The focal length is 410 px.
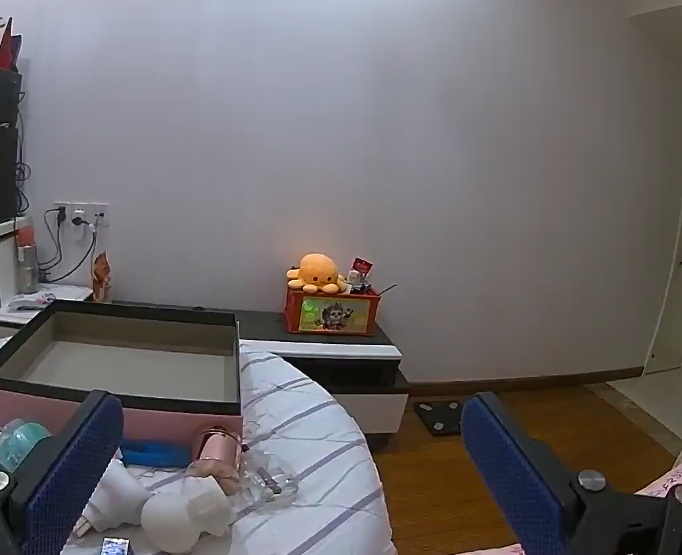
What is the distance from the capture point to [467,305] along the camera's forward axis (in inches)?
72.78

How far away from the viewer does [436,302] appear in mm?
1802

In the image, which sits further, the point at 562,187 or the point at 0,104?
the point at 562,187

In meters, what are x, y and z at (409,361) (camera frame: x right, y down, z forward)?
(0.322, 0.390, 1.848)

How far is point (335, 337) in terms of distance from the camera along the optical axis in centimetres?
145.4

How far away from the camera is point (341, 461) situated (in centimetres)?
36.4

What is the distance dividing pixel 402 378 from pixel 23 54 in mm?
2000

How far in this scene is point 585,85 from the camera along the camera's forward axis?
1.730m

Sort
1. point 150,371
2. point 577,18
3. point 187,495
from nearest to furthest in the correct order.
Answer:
point 187,495 < point 150,371 < point 577,18

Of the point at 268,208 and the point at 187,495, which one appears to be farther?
the point at 268,208

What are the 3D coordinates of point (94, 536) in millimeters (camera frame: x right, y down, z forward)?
(-174, 193, 211)

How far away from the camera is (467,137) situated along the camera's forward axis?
164.0 centimetres

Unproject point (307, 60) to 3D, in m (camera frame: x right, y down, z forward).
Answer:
(-0.107, -0.833, 1.402)

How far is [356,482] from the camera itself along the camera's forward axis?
33.8 cm

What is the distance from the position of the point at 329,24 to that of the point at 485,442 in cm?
165.3

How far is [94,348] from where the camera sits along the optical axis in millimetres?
476

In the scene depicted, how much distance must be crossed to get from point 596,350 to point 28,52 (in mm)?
3400

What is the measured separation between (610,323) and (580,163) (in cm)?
105.1

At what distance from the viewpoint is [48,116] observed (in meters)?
1.186

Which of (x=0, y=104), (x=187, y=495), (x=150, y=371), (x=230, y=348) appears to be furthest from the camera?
(x=0, y=104)

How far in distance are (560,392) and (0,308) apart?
2775mm

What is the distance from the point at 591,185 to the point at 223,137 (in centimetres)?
188.1

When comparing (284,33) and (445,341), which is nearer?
(284,33)
